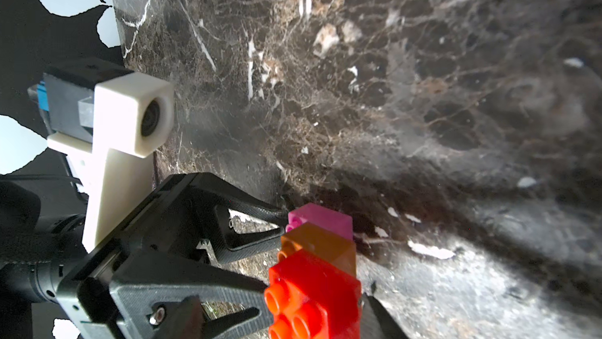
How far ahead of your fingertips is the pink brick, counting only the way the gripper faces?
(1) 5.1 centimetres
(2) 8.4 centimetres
1
